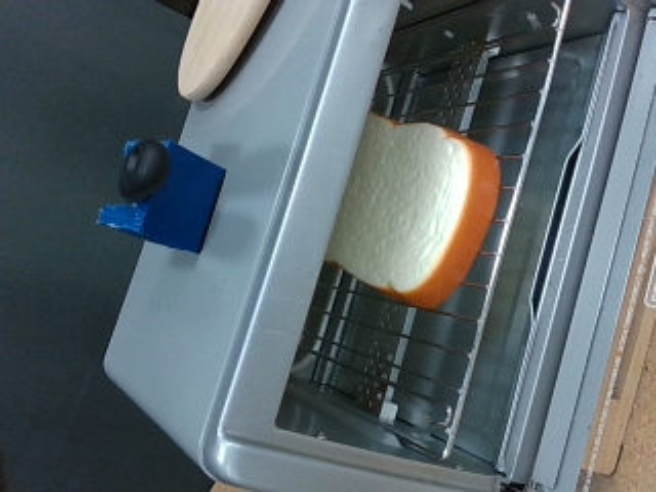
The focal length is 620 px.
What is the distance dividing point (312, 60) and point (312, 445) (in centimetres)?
18.2

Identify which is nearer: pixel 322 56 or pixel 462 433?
pixel 322 56

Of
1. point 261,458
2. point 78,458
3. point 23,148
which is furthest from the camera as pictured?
point 78,458

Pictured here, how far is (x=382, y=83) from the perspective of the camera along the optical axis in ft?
1.789

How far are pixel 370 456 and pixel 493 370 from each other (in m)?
0.125

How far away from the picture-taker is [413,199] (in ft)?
1.178

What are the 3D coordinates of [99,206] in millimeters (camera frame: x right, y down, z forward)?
(-222, -36, 585)

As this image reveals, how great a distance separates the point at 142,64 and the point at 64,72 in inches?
2.51

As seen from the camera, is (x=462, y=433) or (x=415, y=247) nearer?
(x=415, y=247)

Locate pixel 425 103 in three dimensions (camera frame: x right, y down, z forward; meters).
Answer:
(0.069, -0.113, 0.501)

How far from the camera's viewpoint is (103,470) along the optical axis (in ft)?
2.266

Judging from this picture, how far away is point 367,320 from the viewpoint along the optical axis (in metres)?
0.484

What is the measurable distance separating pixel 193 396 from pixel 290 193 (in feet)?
0.350

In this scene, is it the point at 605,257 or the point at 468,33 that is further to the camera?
the point at 468,33

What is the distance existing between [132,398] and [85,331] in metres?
0.288

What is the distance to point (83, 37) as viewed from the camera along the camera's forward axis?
52.5 cm

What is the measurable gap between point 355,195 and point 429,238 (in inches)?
3.35

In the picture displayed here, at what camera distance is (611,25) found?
14.46 inches

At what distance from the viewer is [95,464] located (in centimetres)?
68.4

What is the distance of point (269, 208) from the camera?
0.967 ft

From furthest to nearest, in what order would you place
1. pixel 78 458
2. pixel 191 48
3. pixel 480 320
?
pixel 78 458
pixel 191 48
pixel 480 320

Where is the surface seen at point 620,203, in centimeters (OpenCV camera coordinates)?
(15.6, -2.3, 35.1)

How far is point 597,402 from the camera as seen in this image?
0.330m
